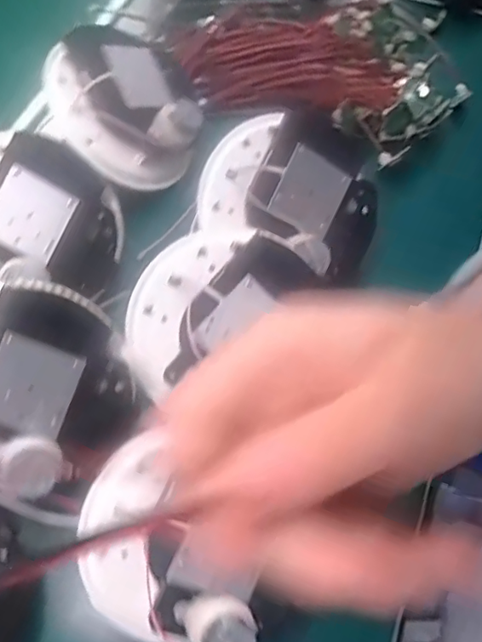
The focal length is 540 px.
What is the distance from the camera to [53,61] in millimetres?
427

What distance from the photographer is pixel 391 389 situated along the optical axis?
128 mm

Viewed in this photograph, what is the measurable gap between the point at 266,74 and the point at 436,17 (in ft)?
0.638

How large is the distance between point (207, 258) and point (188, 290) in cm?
2.2

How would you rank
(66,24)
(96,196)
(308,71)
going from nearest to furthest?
(96,196)
(308,71)
(66,24)

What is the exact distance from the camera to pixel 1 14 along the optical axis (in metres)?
0.900

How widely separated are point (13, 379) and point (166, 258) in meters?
0.112

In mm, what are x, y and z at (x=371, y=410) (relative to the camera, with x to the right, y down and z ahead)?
(30, 22, 126)

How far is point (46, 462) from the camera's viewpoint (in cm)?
28.4

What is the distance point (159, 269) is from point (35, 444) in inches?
4.87

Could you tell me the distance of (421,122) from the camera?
0.461 m

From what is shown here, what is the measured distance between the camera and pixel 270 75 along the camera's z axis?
0.498 meters

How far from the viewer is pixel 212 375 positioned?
123mm

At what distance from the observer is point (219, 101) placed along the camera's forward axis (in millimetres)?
497

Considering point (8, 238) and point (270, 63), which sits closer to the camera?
point (8, 238)

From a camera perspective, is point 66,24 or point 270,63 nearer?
point 270,63

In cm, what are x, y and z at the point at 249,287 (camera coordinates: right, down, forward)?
(0.4, -1.7, 30.4)

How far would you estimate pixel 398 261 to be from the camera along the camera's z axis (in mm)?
532

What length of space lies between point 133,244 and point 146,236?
0.59 inches

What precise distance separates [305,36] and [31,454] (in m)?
0.423

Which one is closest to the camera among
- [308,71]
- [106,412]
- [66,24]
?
[106,412]

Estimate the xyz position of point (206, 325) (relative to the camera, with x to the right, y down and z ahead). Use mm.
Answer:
(-20, 4, 306)

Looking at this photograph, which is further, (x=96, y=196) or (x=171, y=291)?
(x=96, y=196)
